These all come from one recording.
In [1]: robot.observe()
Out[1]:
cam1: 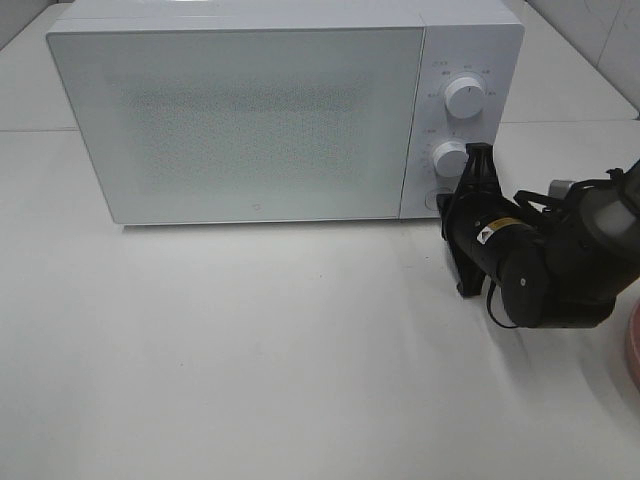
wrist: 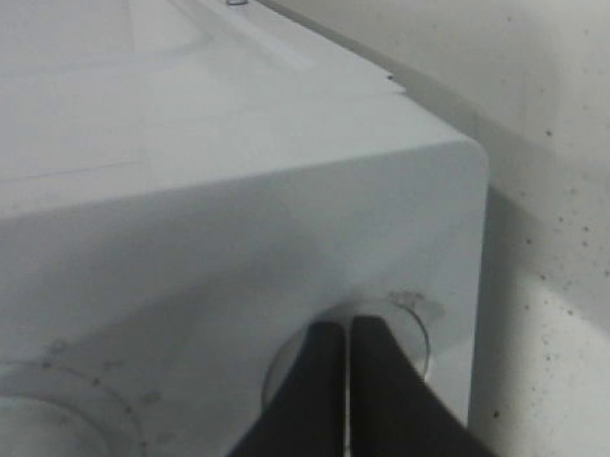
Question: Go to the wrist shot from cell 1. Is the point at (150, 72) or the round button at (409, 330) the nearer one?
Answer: round button at (409, 330)

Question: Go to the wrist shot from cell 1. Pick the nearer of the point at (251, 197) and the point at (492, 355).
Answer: point at (251, 197)

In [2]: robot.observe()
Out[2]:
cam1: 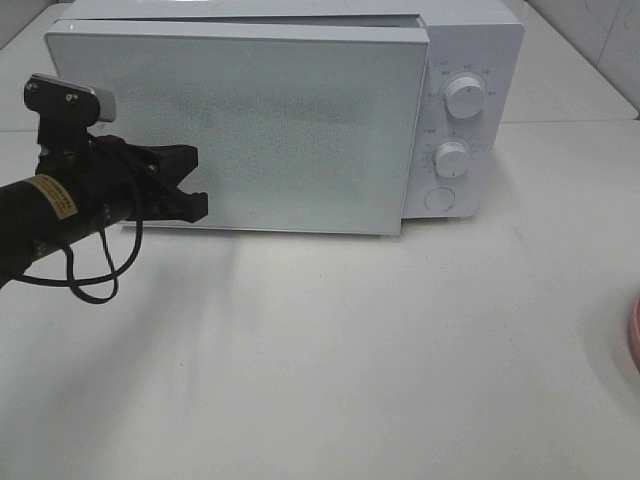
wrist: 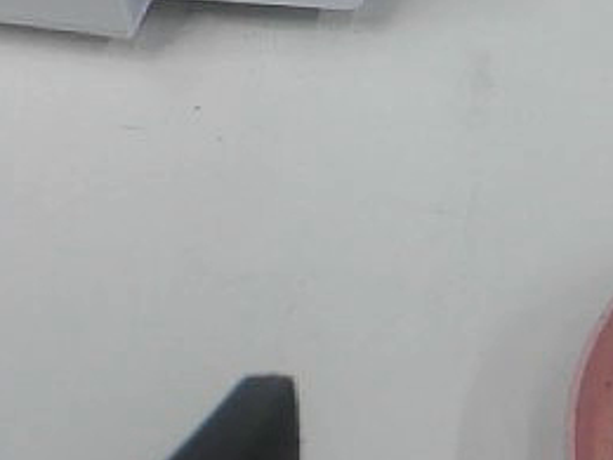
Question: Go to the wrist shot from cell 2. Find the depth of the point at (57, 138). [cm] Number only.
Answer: 50.1

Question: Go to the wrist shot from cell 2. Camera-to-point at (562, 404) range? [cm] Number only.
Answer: 40.2

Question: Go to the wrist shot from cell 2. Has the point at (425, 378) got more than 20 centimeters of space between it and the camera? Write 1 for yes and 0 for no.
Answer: 1

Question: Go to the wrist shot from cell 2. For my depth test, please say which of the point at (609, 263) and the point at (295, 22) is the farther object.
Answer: point at (295, 22)

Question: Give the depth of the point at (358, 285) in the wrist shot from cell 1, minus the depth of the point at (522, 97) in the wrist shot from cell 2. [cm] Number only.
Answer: -38.1

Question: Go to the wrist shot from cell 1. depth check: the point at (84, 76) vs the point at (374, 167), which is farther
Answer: point at (84, 76)

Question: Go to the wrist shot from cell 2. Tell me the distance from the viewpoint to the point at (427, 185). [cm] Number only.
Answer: 46.9

